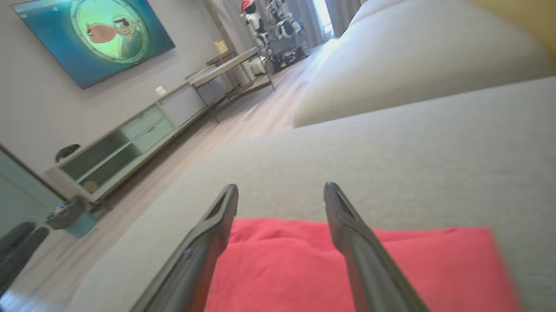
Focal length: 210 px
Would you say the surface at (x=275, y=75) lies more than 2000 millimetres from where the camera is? yes
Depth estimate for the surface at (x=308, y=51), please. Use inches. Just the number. 122.7
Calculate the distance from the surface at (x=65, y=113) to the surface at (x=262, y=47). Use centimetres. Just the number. 259.8
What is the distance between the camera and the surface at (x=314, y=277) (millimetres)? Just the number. 136
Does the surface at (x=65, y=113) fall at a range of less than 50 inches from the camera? no
